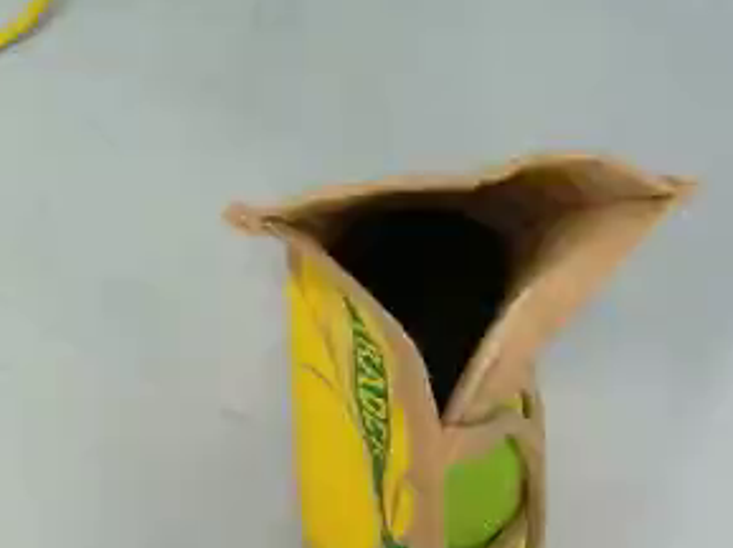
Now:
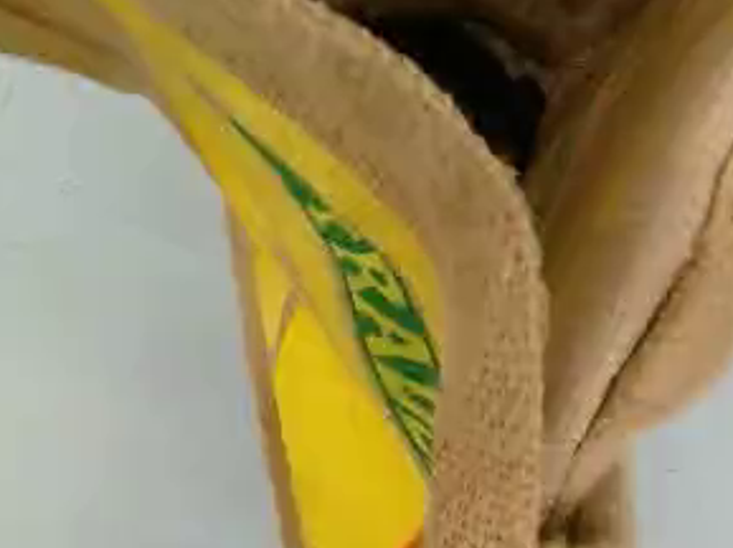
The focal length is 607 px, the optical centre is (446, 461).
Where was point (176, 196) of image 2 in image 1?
[152, 342]
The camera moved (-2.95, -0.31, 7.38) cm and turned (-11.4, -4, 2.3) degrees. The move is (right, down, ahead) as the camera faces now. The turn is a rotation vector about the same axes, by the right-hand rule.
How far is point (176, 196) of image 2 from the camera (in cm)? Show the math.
In image 1: (152, 342)
Lens distortion: small
Without the rotation = (152, 342) rotated by (11.4, 4, -2.3) degrees = (180, 228)
Parallax in y = 228 - 196 = 32 px
Pixels from centre = 228 - 461 = -233 px
Depth = (focal length * move down - pixels from centre * move ahead) / parallax = (607 * (-0.31) - (-233) * 7.38) / 32 = (-188.17 - (-1719.54)) / 32 = 1531.37 / 32 = 47.9 cm
